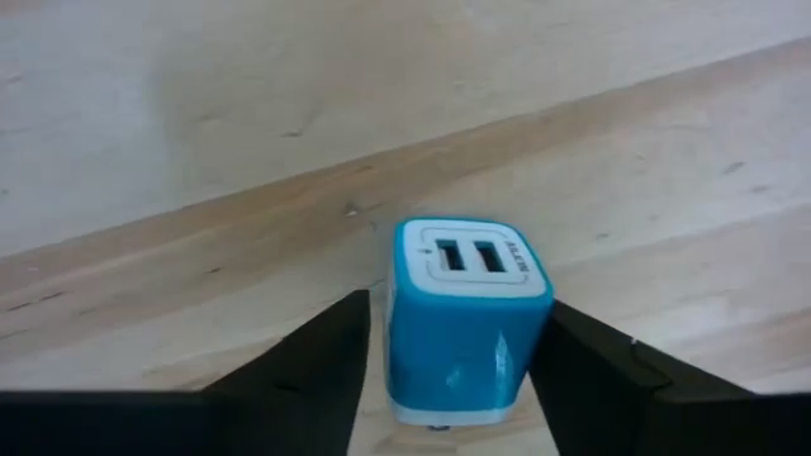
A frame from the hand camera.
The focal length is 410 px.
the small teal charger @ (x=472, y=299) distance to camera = 8cm
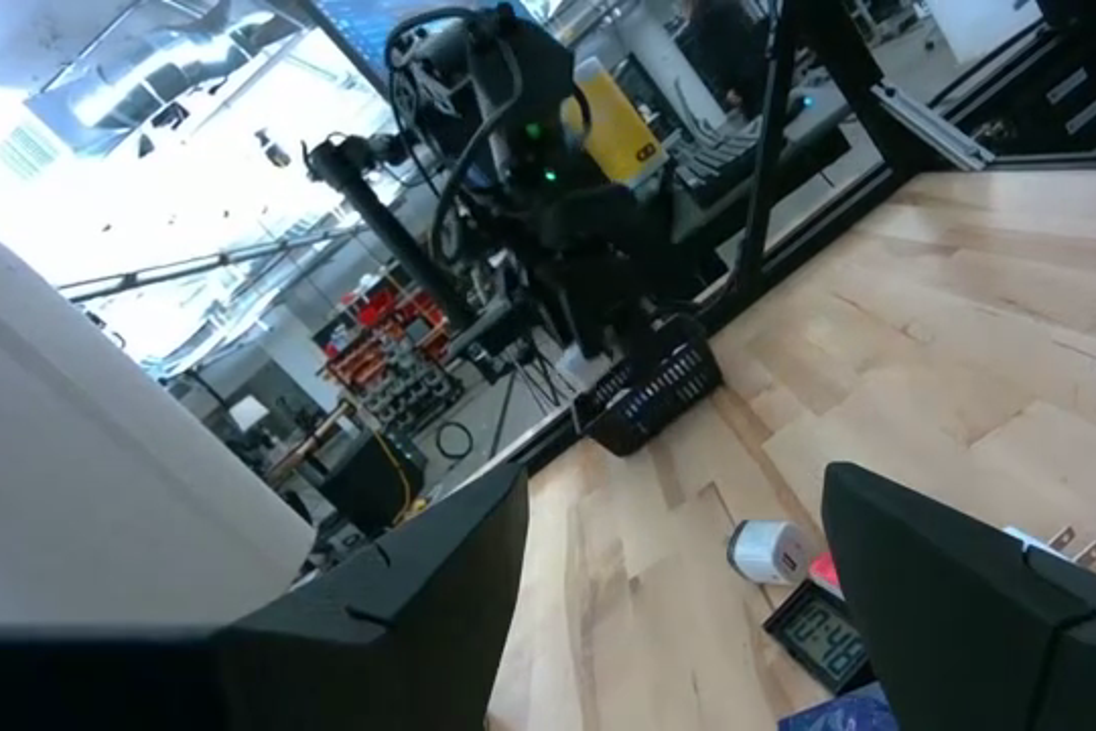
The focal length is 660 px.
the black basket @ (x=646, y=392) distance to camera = 61cm
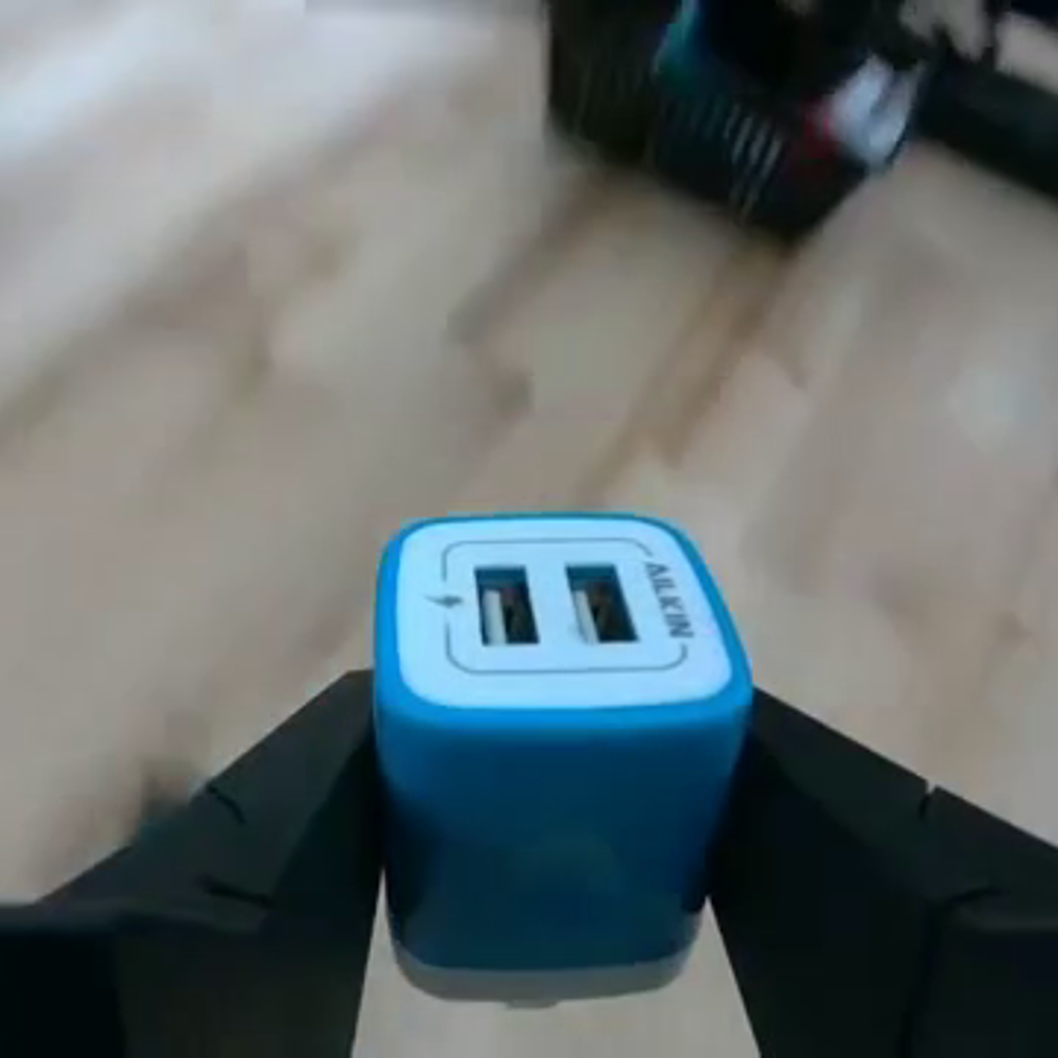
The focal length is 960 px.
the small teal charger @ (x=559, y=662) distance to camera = 8cm
